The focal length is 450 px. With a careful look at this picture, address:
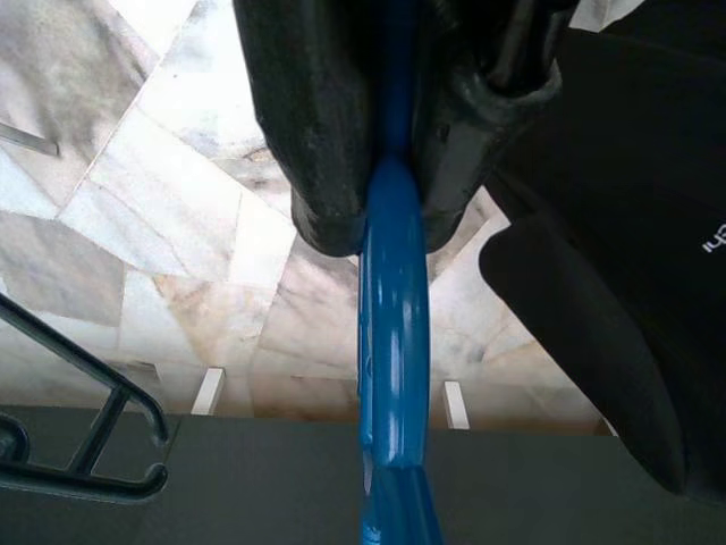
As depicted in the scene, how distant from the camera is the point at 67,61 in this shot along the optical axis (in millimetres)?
689

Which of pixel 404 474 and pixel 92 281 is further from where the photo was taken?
pixel 92 281

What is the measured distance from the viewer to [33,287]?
3.001 feet

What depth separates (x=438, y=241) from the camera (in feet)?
0.280

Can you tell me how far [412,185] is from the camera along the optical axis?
0.068m

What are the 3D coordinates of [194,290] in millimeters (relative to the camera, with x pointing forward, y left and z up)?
(924, 347, -31)

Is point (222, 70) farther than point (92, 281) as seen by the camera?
No

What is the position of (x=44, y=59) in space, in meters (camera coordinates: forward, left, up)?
(0.687, 0.489, 0.331)

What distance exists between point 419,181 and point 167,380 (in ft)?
3.686

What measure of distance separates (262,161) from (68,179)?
0.353 m

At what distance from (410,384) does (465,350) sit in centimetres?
99.4

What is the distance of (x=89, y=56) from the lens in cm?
68.5

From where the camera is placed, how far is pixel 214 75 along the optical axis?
698 millimetres

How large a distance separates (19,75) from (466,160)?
891mm

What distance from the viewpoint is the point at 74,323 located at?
37.86 inches

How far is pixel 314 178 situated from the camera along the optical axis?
0.068m

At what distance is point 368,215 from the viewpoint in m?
0.067

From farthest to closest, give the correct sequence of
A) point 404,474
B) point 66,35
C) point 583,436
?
point 583,436
point 66,35
point 404,474

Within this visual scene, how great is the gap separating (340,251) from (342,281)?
829 mm

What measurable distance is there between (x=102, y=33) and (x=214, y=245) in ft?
1.244

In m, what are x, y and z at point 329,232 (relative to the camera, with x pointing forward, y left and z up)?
(0.080, 0.006, 0.008)

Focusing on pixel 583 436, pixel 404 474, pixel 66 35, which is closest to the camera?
pixel 404 474
